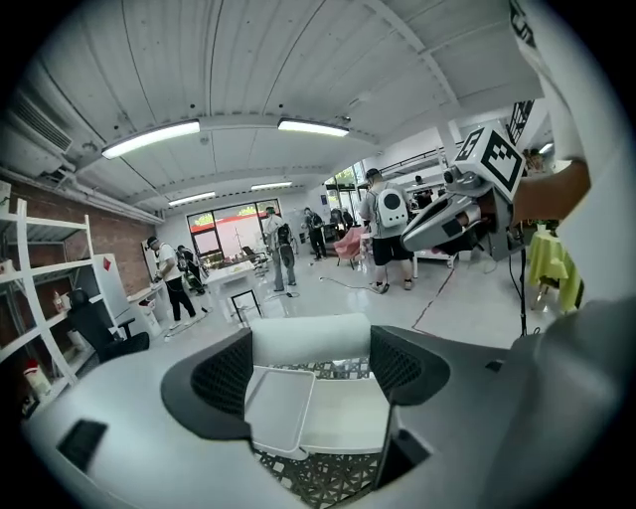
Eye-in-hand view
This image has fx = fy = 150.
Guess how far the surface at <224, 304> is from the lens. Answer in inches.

about 103.7 inches

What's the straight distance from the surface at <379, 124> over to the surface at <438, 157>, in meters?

about 1.410 meters

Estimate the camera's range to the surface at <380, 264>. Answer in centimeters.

about 194.6 centimeters

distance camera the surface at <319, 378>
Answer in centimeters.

about 38.9 centimeters

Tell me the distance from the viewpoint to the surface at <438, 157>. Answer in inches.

about 68.3 inches

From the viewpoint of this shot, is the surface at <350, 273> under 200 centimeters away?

no

